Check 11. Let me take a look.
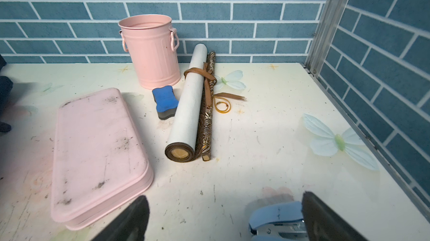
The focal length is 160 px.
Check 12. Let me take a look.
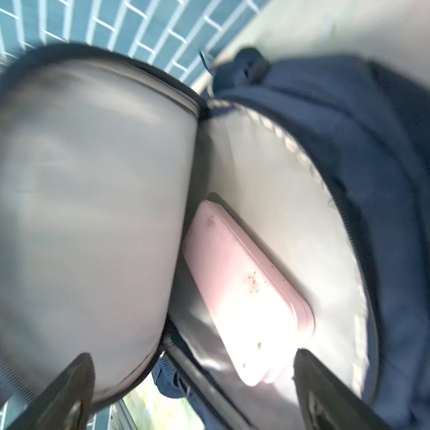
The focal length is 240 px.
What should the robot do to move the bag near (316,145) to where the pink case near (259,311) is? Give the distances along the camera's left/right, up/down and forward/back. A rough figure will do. left: 28 mm, down: 122 mm, forward: 43 mm
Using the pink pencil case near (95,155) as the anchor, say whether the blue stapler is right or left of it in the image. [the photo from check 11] right
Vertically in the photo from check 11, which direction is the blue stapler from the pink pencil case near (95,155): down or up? down
